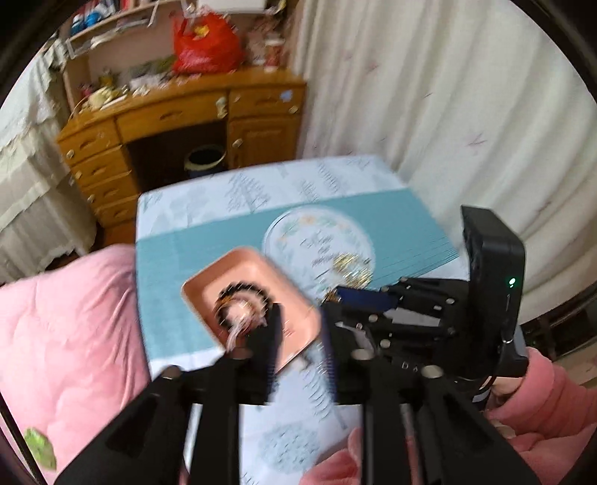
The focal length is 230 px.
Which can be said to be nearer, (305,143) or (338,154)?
(338,154)

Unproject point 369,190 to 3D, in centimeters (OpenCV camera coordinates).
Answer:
(17.6, -15.2, 52.9)

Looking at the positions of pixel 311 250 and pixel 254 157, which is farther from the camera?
pixel 254 157

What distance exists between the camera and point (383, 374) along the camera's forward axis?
2.58 inches

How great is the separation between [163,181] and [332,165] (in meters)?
1.218

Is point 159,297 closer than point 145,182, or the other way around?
point 159,297

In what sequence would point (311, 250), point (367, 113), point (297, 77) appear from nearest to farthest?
point (311, 250)
point (367, 113)
point (297, 77)

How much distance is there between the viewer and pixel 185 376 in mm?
66

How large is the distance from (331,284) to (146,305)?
314 millimetres

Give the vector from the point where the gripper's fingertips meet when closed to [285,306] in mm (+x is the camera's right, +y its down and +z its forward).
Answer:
(-17, 47, 217)

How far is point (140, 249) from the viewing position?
14.23 inches

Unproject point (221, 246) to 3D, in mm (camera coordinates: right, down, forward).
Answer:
(-134, -11, 391)

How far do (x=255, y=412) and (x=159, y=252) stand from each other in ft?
1.030

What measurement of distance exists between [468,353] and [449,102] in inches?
21.03

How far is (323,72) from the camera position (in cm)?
70.8

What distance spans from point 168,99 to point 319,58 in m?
0.636

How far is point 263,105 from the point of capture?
2.780ft

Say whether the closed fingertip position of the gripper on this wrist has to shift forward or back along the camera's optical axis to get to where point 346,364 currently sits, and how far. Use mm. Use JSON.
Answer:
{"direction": "back", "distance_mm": 56}

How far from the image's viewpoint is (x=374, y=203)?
507mm

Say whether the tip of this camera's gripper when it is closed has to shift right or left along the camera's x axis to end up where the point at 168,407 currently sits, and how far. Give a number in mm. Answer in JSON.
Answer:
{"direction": "left", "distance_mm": 39}

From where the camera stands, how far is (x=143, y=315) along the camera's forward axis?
0.303 metres

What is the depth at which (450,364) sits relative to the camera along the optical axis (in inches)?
4.19

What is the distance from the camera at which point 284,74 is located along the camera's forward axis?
2.772ft

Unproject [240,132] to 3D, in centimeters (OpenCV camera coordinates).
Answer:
(-25.7, -55.3, 92.8)

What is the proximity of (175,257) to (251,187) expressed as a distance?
0.220 meters

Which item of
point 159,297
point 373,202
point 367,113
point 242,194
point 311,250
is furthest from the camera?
point 367,113

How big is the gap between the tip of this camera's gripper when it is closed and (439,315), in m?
0.131
